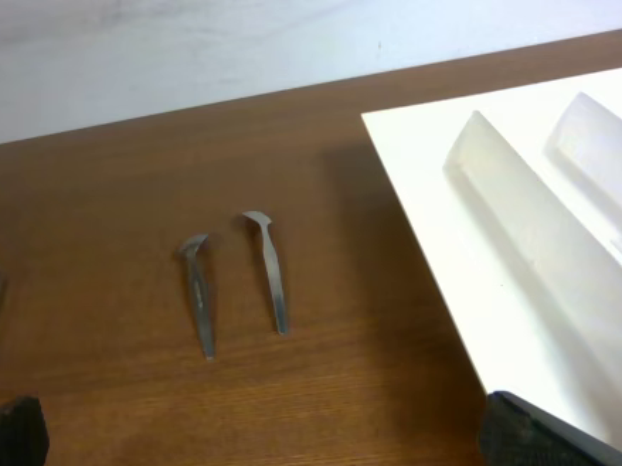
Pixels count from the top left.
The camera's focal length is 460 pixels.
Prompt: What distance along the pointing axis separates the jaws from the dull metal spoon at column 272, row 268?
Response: 0.229 m.

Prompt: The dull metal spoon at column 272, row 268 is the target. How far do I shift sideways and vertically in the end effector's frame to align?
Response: 0.004 m right; 0.085 m down.

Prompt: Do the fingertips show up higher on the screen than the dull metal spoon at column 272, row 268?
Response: No.

